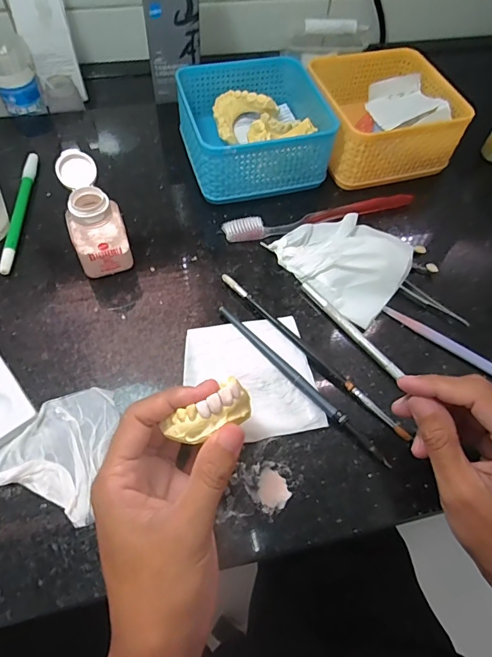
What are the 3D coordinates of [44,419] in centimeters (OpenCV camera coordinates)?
(-14.0, 6.3, 29.9)

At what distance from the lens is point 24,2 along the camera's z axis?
1.388ft

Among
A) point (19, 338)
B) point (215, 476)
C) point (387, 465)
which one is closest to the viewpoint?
point (215, 476)

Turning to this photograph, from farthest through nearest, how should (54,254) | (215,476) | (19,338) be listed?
(54,254)
(19,338)
(215,476)

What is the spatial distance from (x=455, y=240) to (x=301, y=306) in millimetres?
170

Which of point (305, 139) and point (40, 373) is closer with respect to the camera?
point (40, 373)

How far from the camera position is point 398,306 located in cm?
36.2

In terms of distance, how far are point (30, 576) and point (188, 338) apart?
180 millimetres

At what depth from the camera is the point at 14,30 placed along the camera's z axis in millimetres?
437

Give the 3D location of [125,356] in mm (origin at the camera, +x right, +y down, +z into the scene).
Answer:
(-92, 21, 329)

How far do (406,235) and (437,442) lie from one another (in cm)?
22.8

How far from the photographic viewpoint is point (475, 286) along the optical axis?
0.380 m

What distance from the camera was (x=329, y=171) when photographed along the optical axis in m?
0.439

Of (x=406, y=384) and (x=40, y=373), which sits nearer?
(x=406, y=384)

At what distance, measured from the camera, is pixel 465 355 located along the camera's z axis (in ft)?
1.117

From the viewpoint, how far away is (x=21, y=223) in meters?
0.386

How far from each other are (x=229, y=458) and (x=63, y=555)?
0.127 m

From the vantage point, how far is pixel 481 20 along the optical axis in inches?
32.24

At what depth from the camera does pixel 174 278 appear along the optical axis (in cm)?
36.9

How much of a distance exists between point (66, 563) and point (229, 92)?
0.440 m

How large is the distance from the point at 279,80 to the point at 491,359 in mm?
345

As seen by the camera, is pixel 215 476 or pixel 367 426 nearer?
pixel 215 476

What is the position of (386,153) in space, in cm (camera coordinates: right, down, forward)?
(13.2, -16.5, 40.7)
